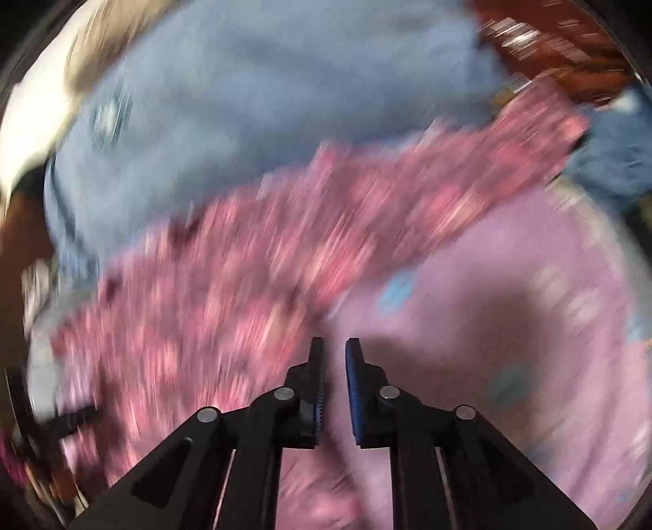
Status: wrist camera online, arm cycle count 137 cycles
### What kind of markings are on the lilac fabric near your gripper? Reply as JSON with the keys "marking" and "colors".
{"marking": "scattered blotchy patches", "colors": ["blue", "teal", "whitish"]}

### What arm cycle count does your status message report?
The status message reports 137 cycles.

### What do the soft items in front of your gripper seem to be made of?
Fabric or cloth

### Let me know the depth of the lilac sheet at x=509, y=265. No need to be exact.
I'd estimate 10 cm.

### Is the point at x=261, y=454 nearer to the camera than the point at x=273, y=144, or the other way round?
It's the point at x=261, y=454.

### What depth does the camera see the blue mass at x=245, y=102 at? No need to be exact.
It's about 26 cm away.

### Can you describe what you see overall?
Your black two-jawed gripper is pointing at a heap of crumpled fabric. A pink patterned piece runs diagonally across the middle, with a lilac piece to its lower right and a light blue one above it. The picture is somewhat blurred.

### From this vantage point, how far off is the point at x=268, y=163? No need to be exact.
It's 31 cm away.

